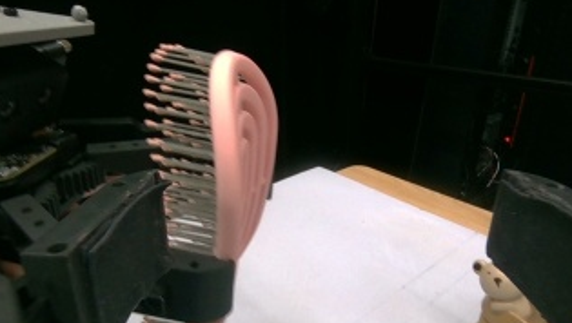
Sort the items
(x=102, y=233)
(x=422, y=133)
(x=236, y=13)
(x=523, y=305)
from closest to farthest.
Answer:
(x=102, y=233), (x=523, y=305), (x=236, y=13), (x=422, y=133)

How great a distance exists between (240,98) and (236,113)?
11mm

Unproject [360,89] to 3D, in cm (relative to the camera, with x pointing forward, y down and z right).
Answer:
(156.2, -28.1, 29.4)

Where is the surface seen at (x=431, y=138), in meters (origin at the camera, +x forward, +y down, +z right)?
(1.519, -0.087, 0.563)

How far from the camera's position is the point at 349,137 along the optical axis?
5.307 ft

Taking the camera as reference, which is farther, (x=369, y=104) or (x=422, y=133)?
(x=369, y=104)

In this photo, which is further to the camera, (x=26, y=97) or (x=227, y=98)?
(x=26, y=97)

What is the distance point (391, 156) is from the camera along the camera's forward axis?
157.9cm

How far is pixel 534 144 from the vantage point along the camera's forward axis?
1763 mm

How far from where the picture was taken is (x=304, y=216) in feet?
1.667

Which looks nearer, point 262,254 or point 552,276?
point 552,276

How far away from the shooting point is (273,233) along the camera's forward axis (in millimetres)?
475

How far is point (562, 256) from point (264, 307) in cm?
31.6

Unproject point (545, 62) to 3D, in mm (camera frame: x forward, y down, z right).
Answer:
(1739, -440, 1157)

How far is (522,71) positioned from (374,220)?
1.742m

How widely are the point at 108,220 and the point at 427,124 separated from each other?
59.84 inches

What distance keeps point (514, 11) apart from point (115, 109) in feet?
5.709

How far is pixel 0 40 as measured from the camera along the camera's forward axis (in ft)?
0.418

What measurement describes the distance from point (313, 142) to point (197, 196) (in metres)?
1.545

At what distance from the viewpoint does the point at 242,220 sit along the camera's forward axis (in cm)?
11.9

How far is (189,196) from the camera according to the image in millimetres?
128

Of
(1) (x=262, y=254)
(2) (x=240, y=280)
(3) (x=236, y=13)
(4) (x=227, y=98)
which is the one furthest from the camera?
(3) (x=236, y=13)

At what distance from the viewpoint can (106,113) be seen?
3.636ft
